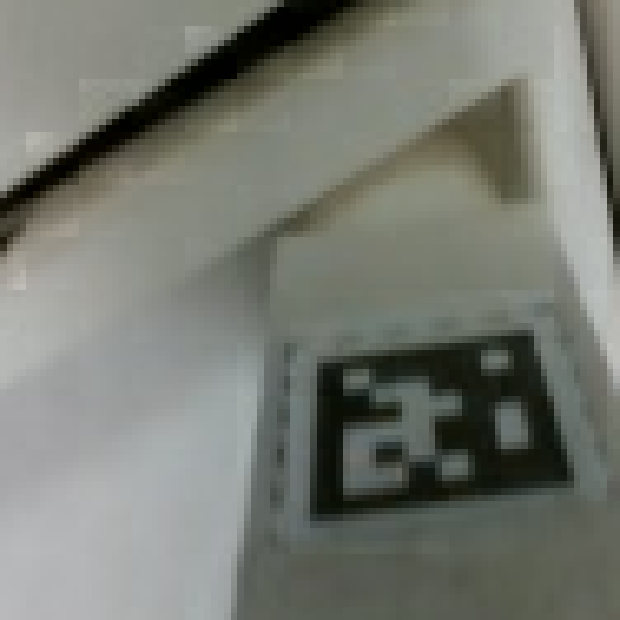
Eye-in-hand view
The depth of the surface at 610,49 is 0.116 metres.
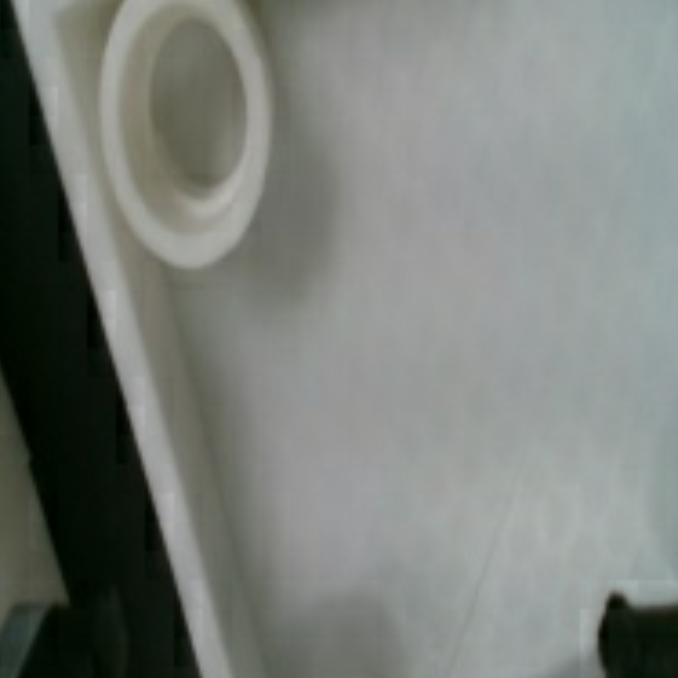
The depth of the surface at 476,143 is 0.141 metres.
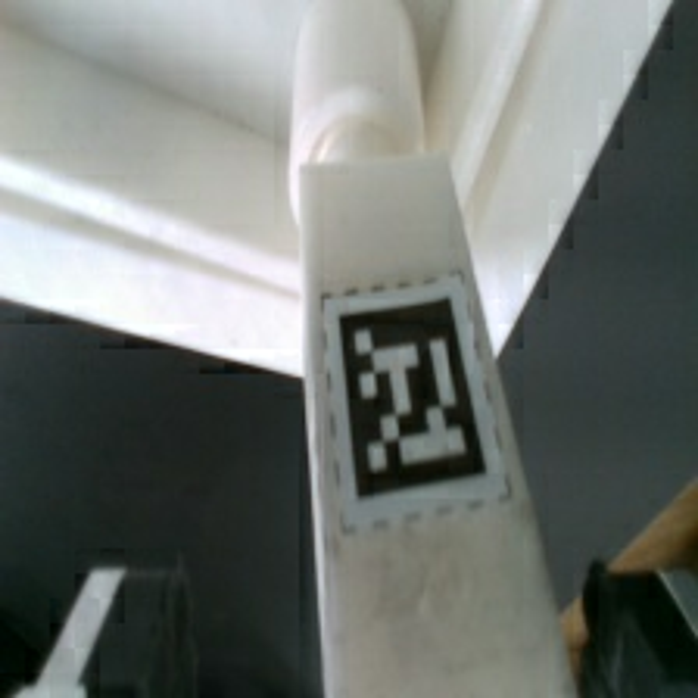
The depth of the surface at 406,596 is 0.067 metres.
